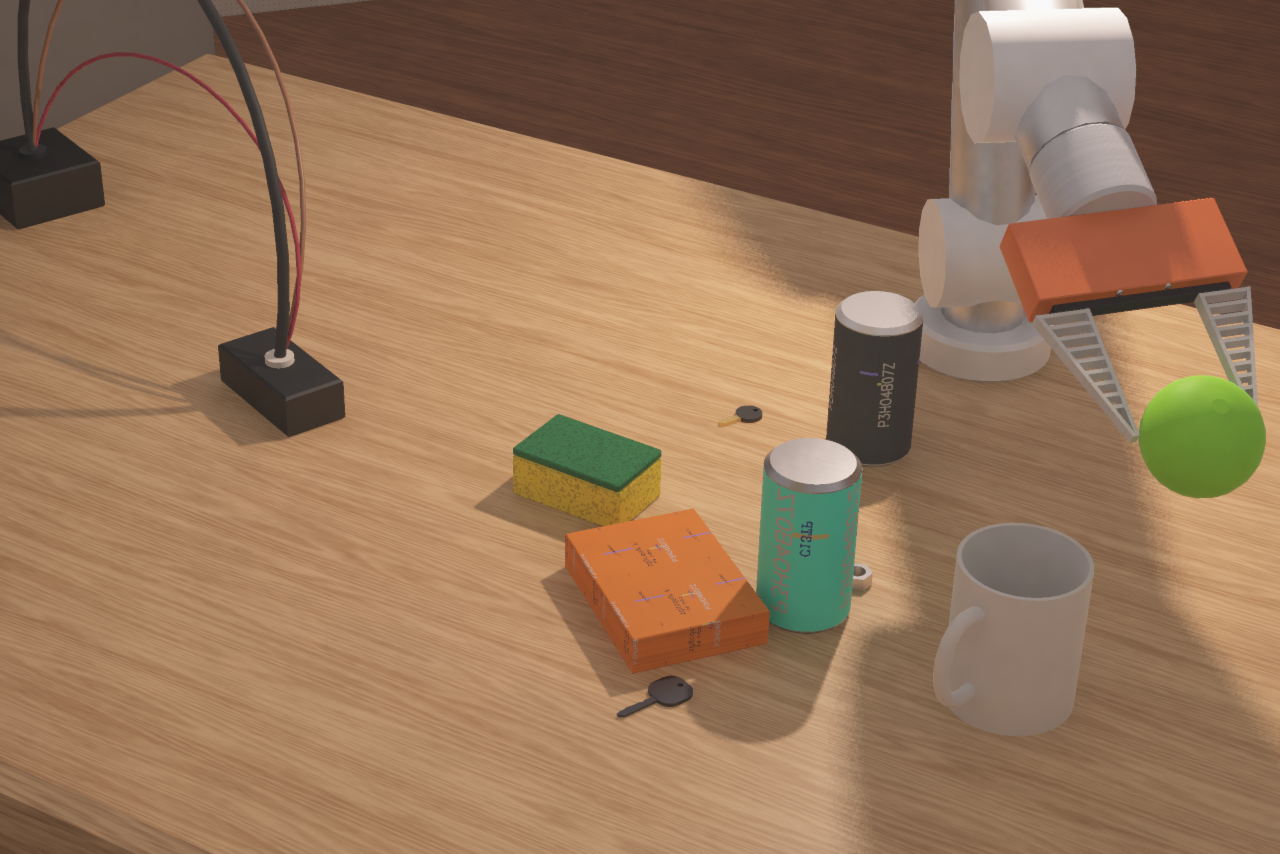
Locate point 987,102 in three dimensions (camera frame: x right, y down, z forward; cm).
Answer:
(23.4, -21.9, 150.7)

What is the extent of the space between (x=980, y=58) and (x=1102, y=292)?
0.199m

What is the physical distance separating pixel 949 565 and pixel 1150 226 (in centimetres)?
29.5

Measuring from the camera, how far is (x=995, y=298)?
1810mm

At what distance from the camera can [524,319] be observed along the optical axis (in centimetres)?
190.7

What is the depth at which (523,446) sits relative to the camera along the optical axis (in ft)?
5.429

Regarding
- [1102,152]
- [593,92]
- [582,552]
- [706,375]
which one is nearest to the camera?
[1102,152]

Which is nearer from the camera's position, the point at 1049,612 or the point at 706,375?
the point at 1049,612

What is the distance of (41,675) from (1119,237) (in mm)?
763

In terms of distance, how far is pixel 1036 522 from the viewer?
1.656 m

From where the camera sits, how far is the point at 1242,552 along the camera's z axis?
162.8cm

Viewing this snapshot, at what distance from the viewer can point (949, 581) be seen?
158.9cm

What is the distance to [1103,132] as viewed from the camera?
4.814 feet

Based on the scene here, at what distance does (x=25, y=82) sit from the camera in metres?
2.039

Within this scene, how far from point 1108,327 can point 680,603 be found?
588 millimetres

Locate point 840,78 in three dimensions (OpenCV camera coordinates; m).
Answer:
(0.355, -0.618, 3.962)

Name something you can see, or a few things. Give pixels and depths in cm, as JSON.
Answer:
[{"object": "sponge", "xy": [586, 471], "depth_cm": 162.7}, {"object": "key", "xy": [744, 415], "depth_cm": 177.2}]

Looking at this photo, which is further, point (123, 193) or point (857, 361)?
point (123, 193)
